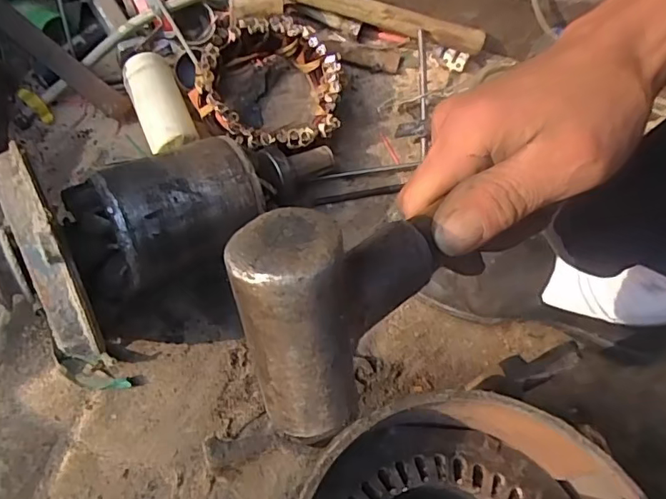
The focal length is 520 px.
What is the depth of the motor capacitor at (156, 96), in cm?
58.0
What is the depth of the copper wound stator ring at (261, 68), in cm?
58.8
